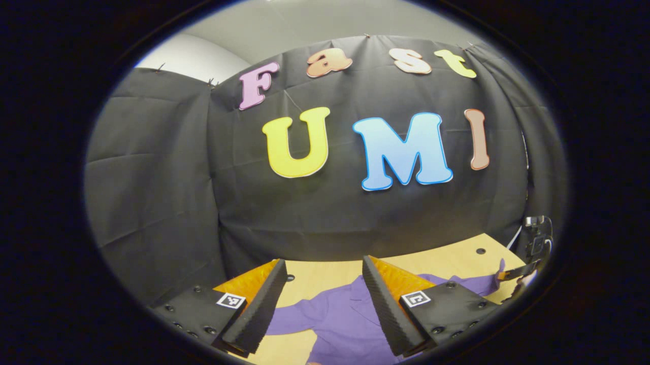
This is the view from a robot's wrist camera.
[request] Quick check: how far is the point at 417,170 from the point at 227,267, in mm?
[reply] roughly 639 mm
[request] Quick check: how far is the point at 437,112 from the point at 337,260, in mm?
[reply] roughly 457 mm
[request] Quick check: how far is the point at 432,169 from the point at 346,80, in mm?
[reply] roughly 292 mm
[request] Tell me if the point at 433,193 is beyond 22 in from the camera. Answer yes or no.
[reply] no
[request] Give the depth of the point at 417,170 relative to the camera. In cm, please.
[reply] roughly 28.3 cm
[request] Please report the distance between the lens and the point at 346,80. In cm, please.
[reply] roughly 29.3 cm
